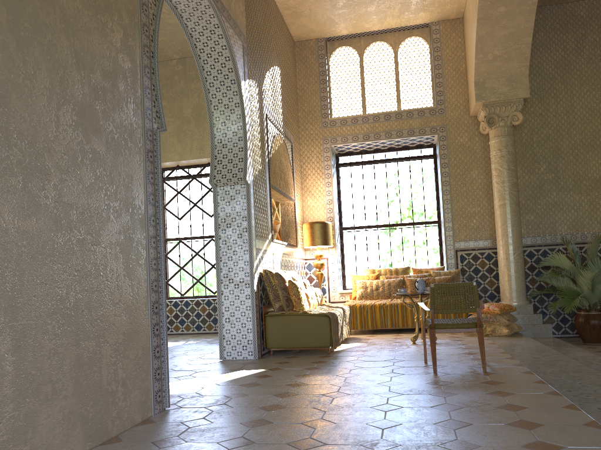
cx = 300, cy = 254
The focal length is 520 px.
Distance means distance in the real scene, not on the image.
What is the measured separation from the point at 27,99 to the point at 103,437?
2.85m

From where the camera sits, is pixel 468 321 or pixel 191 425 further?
pixel 468 321

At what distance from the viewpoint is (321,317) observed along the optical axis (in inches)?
365

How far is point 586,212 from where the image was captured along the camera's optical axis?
501 inches

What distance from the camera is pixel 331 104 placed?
14.4 m

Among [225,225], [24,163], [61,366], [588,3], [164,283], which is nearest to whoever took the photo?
[24,163]

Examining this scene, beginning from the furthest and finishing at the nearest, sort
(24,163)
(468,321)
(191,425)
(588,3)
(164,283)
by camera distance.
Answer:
(588,3), (468,321), (164,283), (191,425), (24,163)

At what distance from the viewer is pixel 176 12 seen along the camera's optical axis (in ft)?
26.6

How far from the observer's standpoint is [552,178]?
508 inches

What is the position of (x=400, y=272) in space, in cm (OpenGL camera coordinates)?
(256, -48, -1329)

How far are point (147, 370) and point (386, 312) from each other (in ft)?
25.5

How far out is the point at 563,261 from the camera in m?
11.7

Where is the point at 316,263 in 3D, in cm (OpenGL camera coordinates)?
(39, -25, -1309)

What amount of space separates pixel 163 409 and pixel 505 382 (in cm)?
396

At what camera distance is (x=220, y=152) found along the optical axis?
9354 millimetres

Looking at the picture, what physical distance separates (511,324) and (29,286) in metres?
9.75

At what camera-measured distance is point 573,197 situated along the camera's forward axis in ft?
42.0

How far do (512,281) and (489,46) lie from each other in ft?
17.7

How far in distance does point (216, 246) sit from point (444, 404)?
5252mm

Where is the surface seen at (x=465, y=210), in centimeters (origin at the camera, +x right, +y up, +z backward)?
(423, 113, -1329)

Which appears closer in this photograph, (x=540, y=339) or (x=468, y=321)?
(x=468, y=321)

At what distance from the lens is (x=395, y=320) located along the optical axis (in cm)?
1221

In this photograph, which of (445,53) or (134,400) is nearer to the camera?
(134,400)
